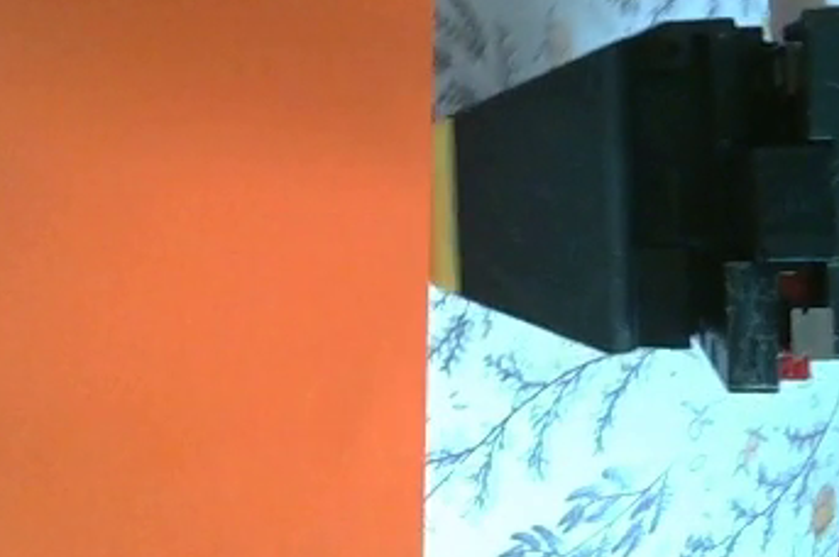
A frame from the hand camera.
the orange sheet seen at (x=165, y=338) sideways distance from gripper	Left 37 mm.
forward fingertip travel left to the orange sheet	68 mm.
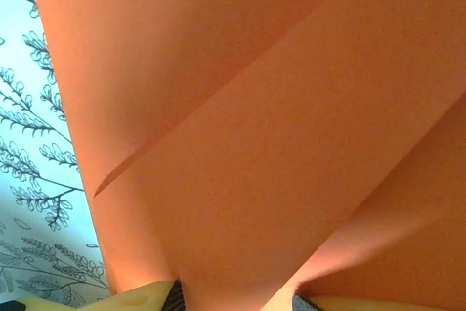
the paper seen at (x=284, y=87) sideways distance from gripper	Right 4 mm.
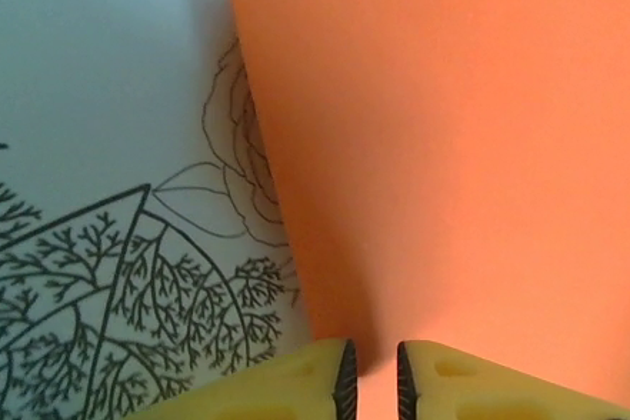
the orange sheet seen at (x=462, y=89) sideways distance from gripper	Right 16 mm.
